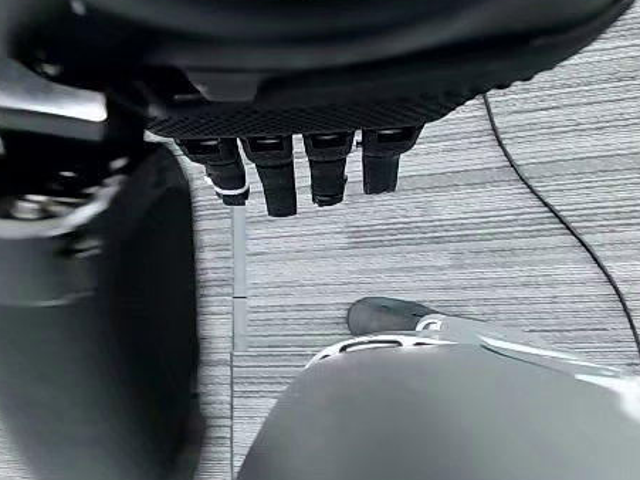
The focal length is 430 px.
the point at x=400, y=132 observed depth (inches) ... 4.6
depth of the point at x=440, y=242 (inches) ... 23.8
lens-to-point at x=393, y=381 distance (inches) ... 6.6
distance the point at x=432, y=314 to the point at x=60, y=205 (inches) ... 22.1
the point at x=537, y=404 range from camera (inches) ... 4.6
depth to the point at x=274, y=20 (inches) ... 2.0
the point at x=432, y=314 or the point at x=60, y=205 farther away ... point at x=432, y=314
